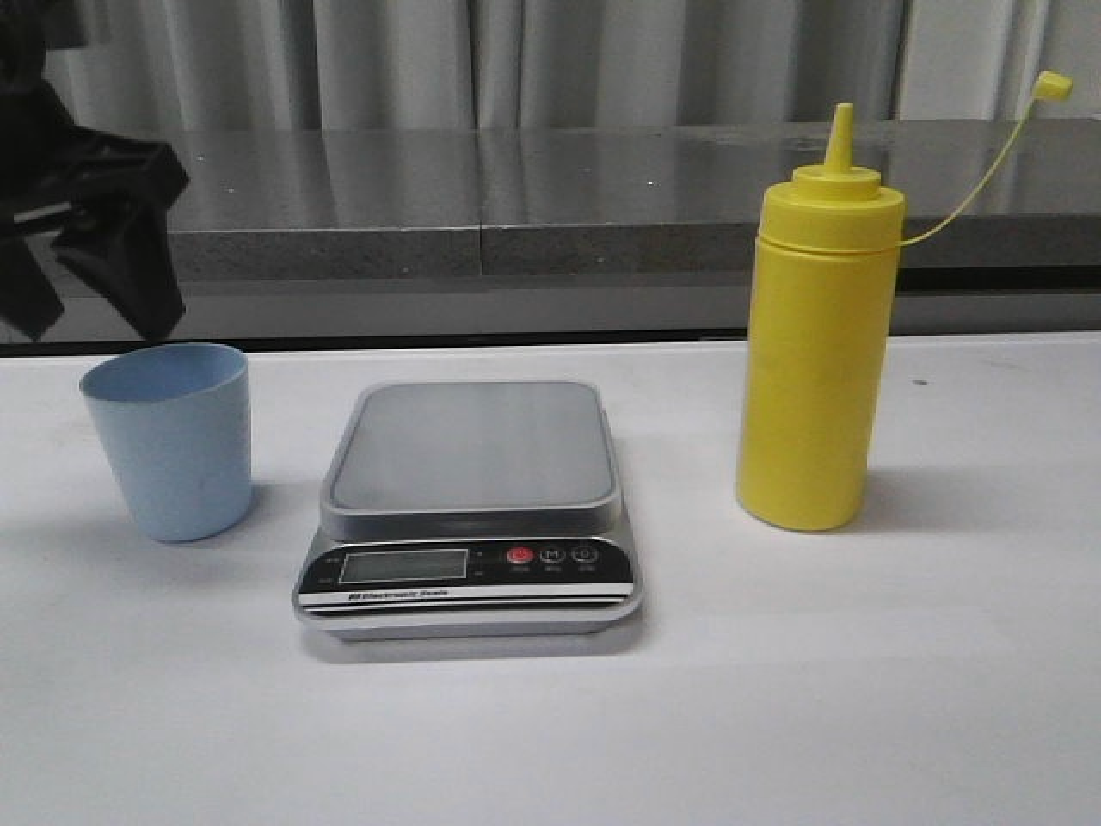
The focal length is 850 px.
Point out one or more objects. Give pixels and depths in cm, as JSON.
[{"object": "yellow squeeze bottle", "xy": [831, 238], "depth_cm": 36.9}, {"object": "silver electronic kitchen scale", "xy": [448, 501], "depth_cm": 39.3}, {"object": "grey curtain", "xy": [217, 64], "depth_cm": 120.2}, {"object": "grey stone counter ledge", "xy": [977, 198], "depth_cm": 122.0}]
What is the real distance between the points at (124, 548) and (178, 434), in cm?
7.6
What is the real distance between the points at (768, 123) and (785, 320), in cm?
94.5
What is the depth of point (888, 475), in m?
0.480
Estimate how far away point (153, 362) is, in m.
0.445
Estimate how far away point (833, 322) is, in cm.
38.0
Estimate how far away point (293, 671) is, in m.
0.342
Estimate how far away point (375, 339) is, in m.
0.672
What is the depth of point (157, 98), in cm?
126.5
